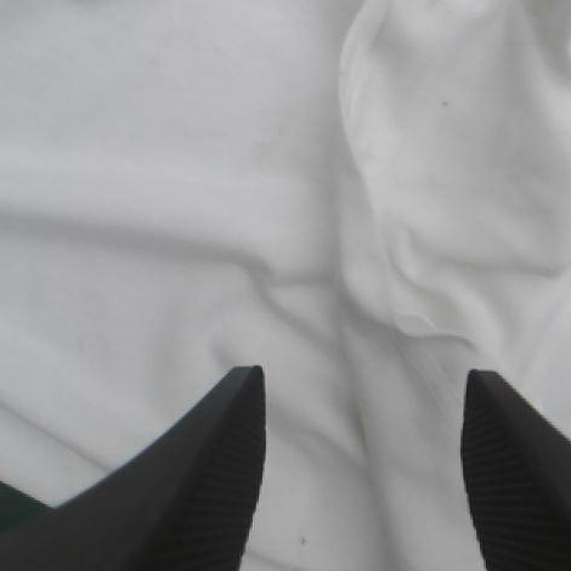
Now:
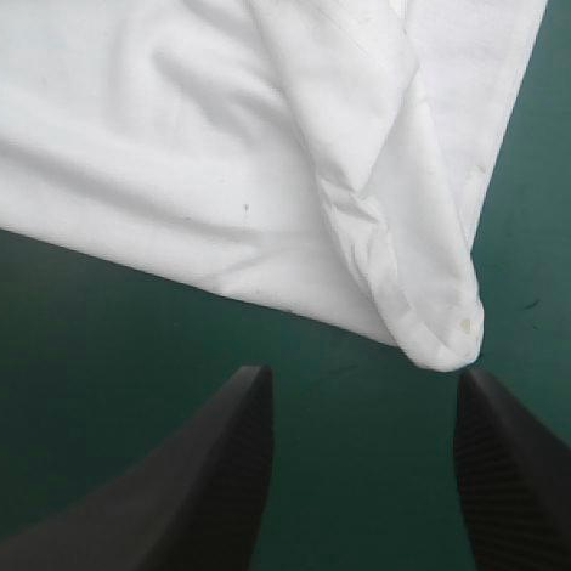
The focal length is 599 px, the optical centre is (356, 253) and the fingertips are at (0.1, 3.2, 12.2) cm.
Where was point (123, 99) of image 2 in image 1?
[171, 386]
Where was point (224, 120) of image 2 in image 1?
[289, 438]
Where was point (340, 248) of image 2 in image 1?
out of view
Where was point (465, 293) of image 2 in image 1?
out of view
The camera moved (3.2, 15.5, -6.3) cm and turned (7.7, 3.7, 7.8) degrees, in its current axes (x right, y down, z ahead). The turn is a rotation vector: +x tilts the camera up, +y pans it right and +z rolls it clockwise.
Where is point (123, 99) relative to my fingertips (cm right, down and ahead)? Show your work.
Same point in image 1: (171, 386)
Lens distortion: small
Without the rotation = (171, 386) rotated by (-7.7, -3.7, -7.8) degrees = (146, 506)
Disparity in y = 506 - 99 = 407 px
Pixels from centre = 506 - 253 = 253 px
Depth = (focal length * move down - pixels from centre * move ahead) / disparity = (599 * 15.5 - 253 * (-6.3)) / 407 = (9284.5 - (-1593.9)) / 407 = 10878.4 / 407 = 26.7 cm
Right of the camera = (x - centre x) * depth / focal length = (123 - 356) * 26.7 / 599 = -10.4 cm
Down from the camera = (y - centre y) * depth / focal length = (99 - 253) * 26.7 / 599 = -6.9 cm
Offset = (right, down, depth) - fingertips = (-10.4, -6.9, 26.7) - (0.1, 3.2, 12.2) = (-10.5, -10.1, 14.5) cm
Would closing now pinch that exact spot? no
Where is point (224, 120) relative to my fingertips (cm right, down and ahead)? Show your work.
Same point in image 1: (289, 438)
Lens distortion: small
Without the rotation = (289, 438) rotated by (-7.7, -3.7, -7.8) degrees = (278, 543)
Disparity in y = 543 - 120 = 423 px
Pixels from centre = 543 - 253 = 290 px
Depth = (focal length * move down - pixels from centre * move ahead) / disparity = (599 * 15.5 - 290 * (-6.3)) / 423 = (9284.5 - (-1827)) / 423 = 11111.5 / 423 = 26.3 cm
Right of the camera = (x - centre x) * depth / focal length = (224 - 356) * 26.3 / 599 = -5.8 cm
Down from the camera = (y - centre y) * depth / focal length = (120 - 253) * 26.3 / 599 = -5.8 cm
Offset = (right, down, depth) - fingertips = (-5.8, -5.8, 26.3) - (0.1, 3.2, 12.2) = (-5.9, -9.0, 14.1) cm
Would closing now pinch that exact spot? no
